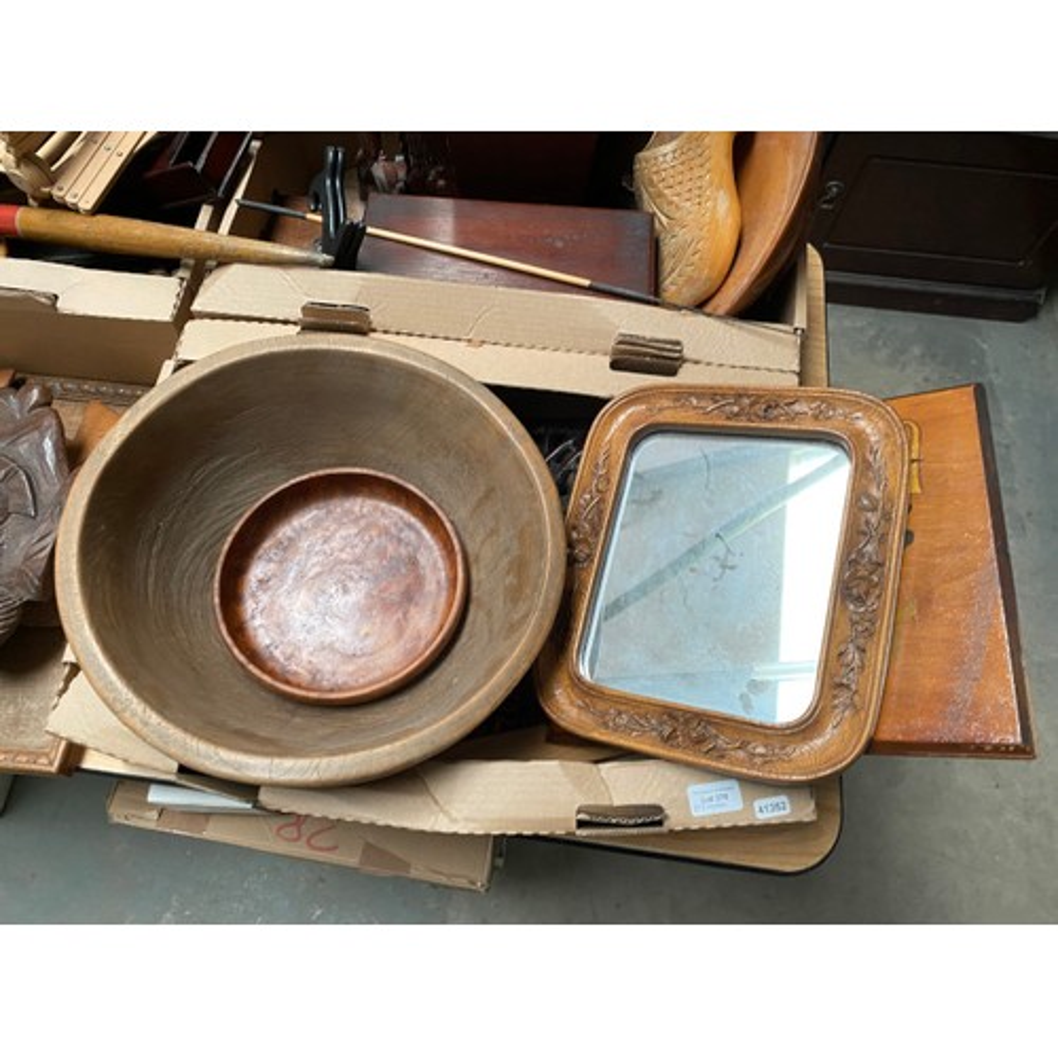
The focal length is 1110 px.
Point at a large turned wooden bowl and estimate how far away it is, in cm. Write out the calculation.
Position in the image: (235, 466)
Opposite edges: (62, 614), (553, 487)
Size in the image = √((553 − 62)² + (614 − 487)²) = 507 px
Physical size ≈ 38.7 cm
Distance = focal length × physical size / size in the image = 1110 × 38.7 / 507 = 84.7 cm
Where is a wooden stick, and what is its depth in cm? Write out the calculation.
Position in the image: (472, 254)
Opposite edges: (240, 199), (659, 301)
Size in the image = √((659 − 240)² + (301 − 199)²) = 431 px
Physical size ≈ 38.0 cm
Distance = focal length × physical size / size in the image = 1110 × 38.0 / 431 = 97.9 cm
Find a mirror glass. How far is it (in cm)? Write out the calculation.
Position in the image: (720, 572)
Opposite edges: (673, 701), (769, 436)
Size in the image = √((769 − 673)² + (701 − 436)²) = 282 px
Physical size ≈ 21.6 cm
Distance = focal length × physical size / size in the image = 1110 × 21.6 / 282 = 85.0 cm
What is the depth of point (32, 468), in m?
0.970
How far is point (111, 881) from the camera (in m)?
1.150
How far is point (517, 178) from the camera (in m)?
1.075
